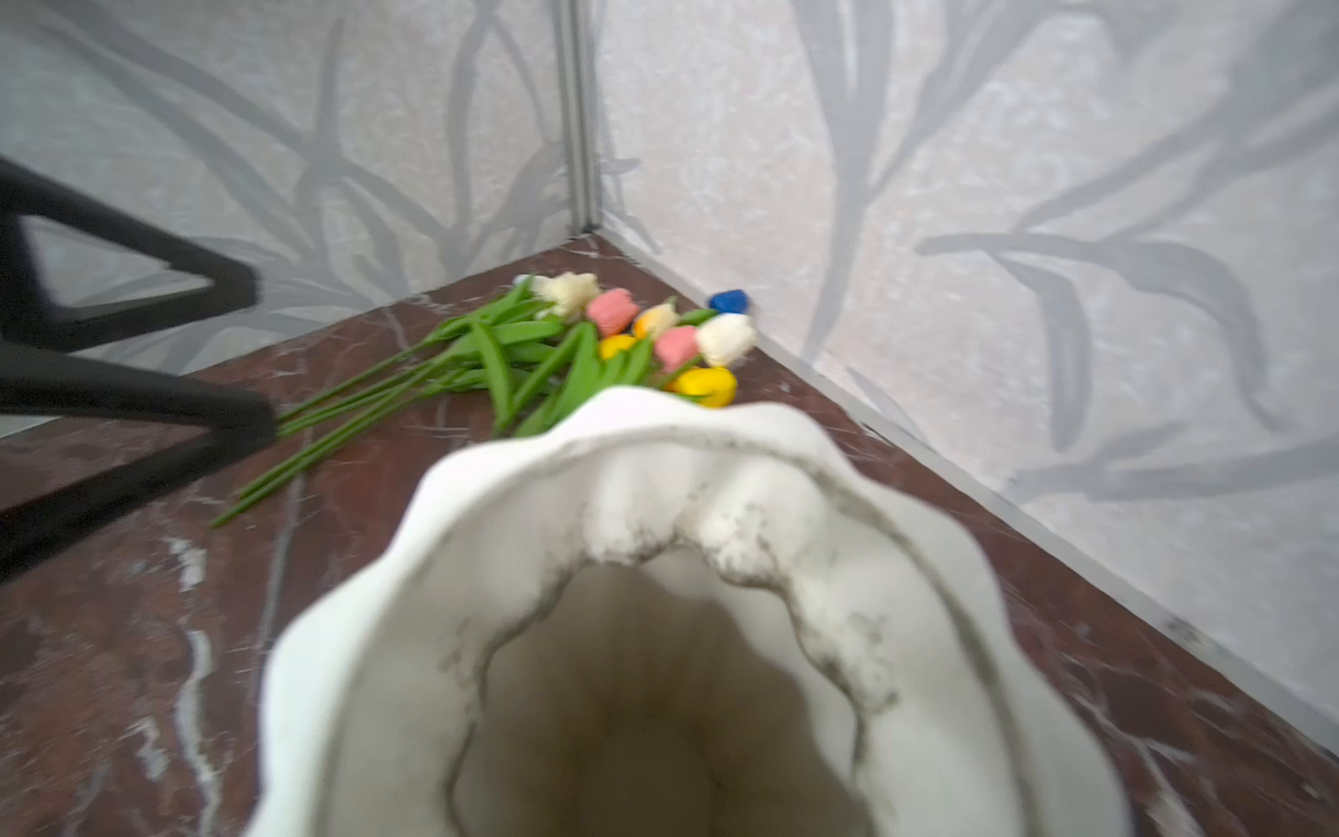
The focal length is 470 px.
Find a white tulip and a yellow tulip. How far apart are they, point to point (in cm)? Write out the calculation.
White tulip: pixel (727, 335), depth ≈ 36.3 cm
Yellow tulip: pixel (713, 381), depth ≈ 36.2 cm
Offset across the image ≈ 3.5 cm
Depth offset = 36.3 − 36.2 = 0.1 cm
Straight-line distance = √(offset across the image² + depth offset²) = √(3.5² + 0.1²) = 3.5 cm
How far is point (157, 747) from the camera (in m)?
0.25
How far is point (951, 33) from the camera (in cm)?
29.5
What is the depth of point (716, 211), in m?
0.51
